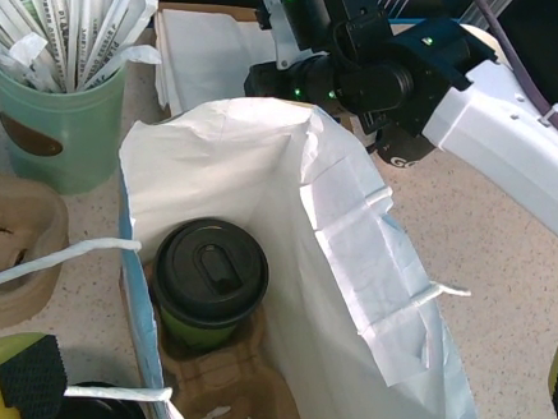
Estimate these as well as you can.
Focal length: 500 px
<question>Given the bag at (x=399, y=294) and point (x=10, y=249), return the one farther from the camera.</question>
<answer>point (x=10, y=249)</answer>
<question>Given point (x=206, y=386) and point (x=461, y=391), return the one farther from the camera.</question>
<answer>point (x=206, y=386)</answer>
<question>Given point (x=259, y=258) and point (x=480, y=222), return the one farther from the camera.</question>
<answer>point (x=480, y=222)</answer>
<question>Given point (x=443, y=362) and point (x=36, y=175), return the one farther from the camera.</question>
<answer>point (x=36, y=175)</answer>
<question>How far do you reckon the bag at (x=399, y=294) is from point (x=36, y=175)? Measure in millimetres. Digits only.</question>
<answer>363</answer>
<question>Could you tell me how far apart point (x=461, y=391) and point (x=10, y=249) really are? Measure in millimetres. Digits only.</question>
<answer>355</answer>
